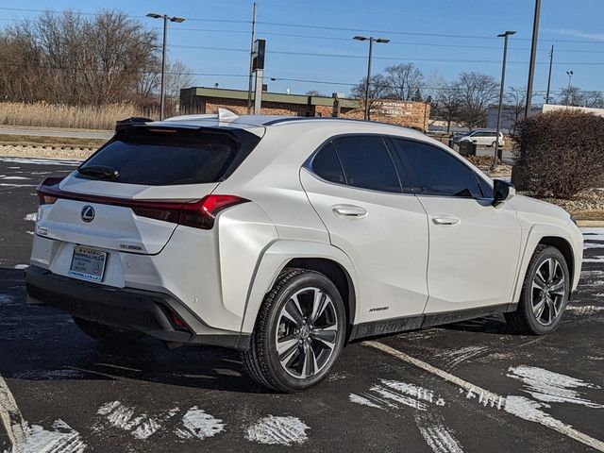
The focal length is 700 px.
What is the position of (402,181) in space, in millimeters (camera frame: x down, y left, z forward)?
(-324, -726, 5066)

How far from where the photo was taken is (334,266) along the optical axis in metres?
4.53

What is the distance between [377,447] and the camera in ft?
12.2

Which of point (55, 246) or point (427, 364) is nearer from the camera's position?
point (55, 246)

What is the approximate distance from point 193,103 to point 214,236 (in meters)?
56.9

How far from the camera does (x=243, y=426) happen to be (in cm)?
392

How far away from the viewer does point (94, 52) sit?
6356cm

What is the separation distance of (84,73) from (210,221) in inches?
2461

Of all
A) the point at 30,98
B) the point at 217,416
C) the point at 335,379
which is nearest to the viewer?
the point at 217,416

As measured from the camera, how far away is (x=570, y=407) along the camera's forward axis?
4465 mm

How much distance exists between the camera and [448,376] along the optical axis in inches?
194

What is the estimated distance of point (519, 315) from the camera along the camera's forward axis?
6047 millimetres

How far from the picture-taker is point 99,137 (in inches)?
1436

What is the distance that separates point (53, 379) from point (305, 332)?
165 cm

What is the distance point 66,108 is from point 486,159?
1014 inches

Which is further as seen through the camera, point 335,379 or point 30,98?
point 30,98

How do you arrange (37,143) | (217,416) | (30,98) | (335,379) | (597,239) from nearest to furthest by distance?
(217,416) → (335,379) → (597,239) → (37,143) → (30,98)

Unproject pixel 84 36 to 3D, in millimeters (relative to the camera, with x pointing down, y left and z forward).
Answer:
(-17361, 19859, 64062)

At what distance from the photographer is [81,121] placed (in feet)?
141

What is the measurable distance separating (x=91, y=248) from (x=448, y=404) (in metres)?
2.39

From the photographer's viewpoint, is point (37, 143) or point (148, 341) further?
point (37, 143)

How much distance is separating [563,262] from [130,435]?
13.9ft

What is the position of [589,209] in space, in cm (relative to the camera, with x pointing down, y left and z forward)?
(-38, -629, 1535)
